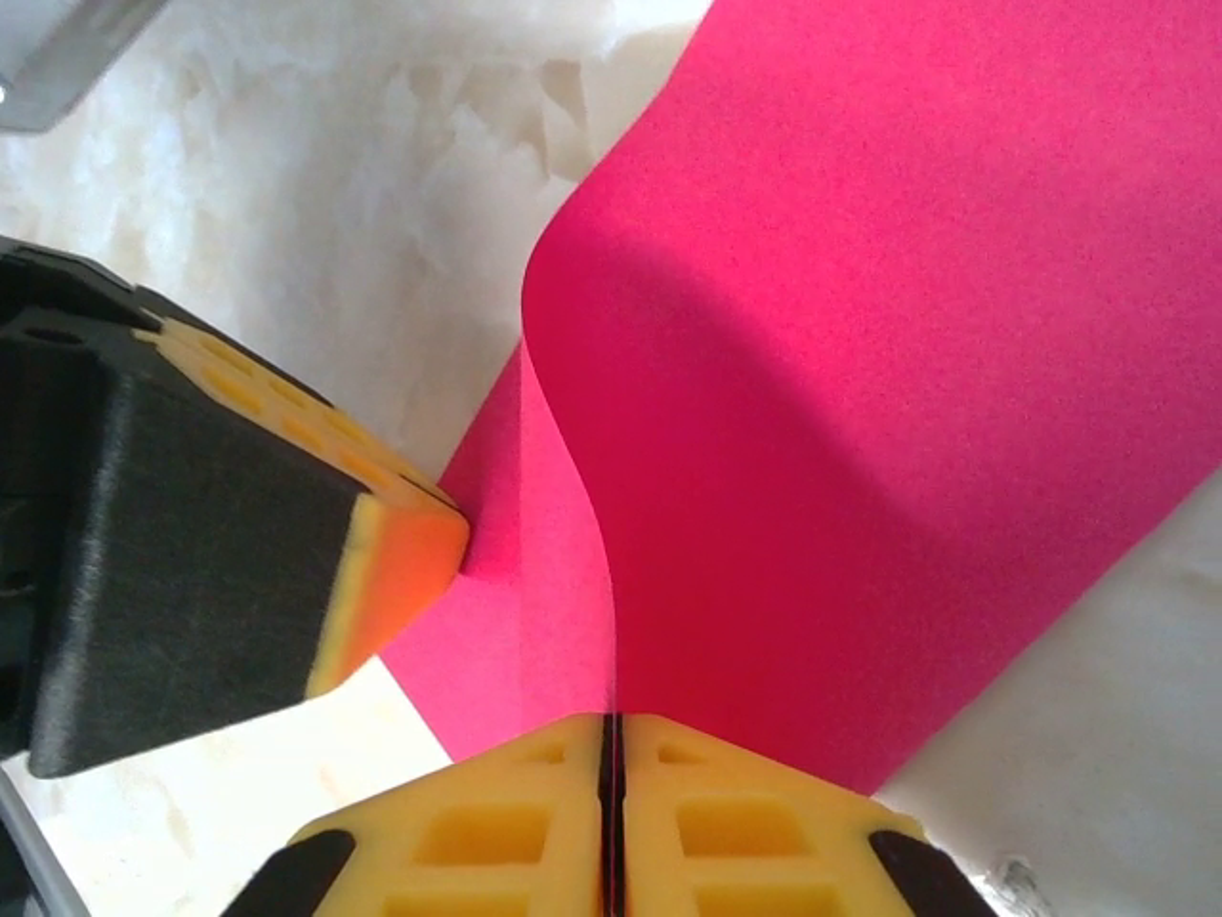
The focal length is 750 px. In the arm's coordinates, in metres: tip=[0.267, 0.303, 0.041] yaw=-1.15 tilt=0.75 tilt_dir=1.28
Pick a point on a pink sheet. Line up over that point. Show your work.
Pink sheet: at (871, 363)
Spot straight below the gripper: (721, 694)
Offset right in the picture: about 0.023 m
Offset up in the picture: about 0.049 m
Picture right, in the arm's axes = (cos(yaw), sin(yaw)) = (cos(-1.15), sin(-1.15)) = (0.408, -0.913)
Picture up, in the arm's axes = (-sin(yaw), cos(yaw)) = (0.913, 0.408)
Move = offset right * picture right + offset up * picture up = 0.023 * (0.408, -0.913) + 0.049 * (0.913, 0.408) = (0.054, -0.001) m
New position = tip + move = (0.267, 0.303) + (0.054, -0.001) = (0.321, 0.302) m
Distance to move = sqrt(0.054^2 + (-0.001)^2) = 0.054 m
Lined up before moving (within 0.02 m)? 0.054 >= 0.02, so no
